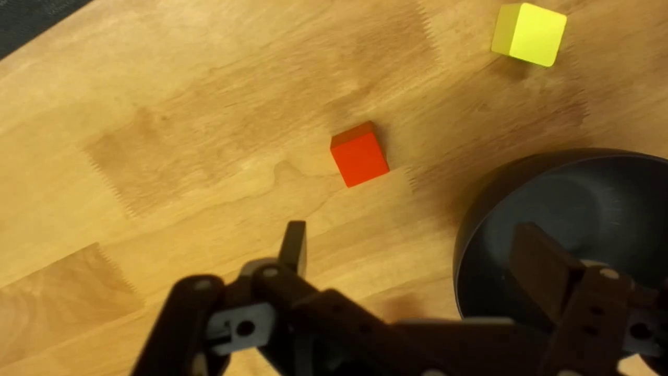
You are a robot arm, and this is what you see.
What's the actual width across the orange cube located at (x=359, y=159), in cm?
3.3
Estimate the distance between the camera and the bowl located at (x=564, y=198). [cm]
29.8
